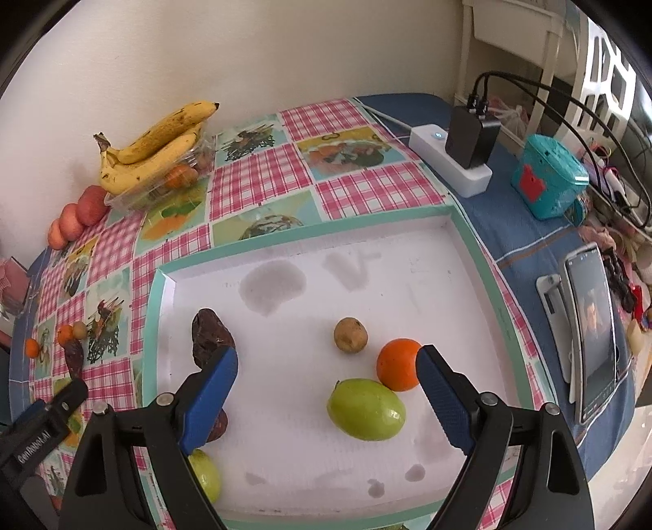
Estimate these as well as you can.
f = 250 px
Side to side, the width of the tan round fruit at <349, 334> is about 2.5 cm.
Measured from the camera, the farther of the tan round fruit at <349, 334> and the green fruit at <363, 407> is the tan round fruit.
